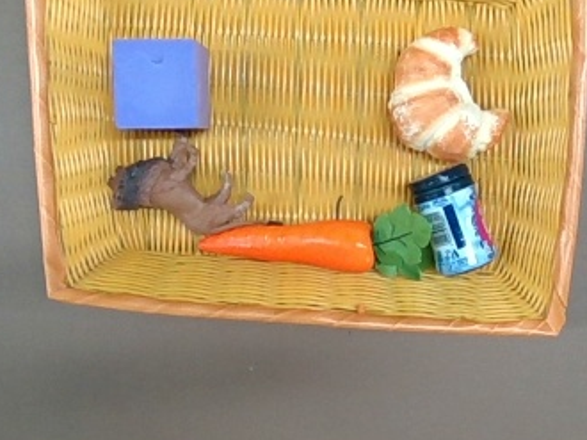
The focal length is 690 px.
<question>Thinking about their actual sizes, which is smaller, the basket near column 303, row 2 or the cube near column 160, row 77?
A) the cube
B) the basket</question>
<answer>A</answer>
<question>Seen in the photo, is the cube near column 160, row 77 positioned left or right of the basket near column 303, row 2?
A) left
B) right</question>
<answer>A</answer>
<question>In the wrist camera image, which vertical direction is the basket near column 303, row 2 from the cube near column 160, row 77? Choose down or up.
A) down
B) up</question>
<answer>B</answer>
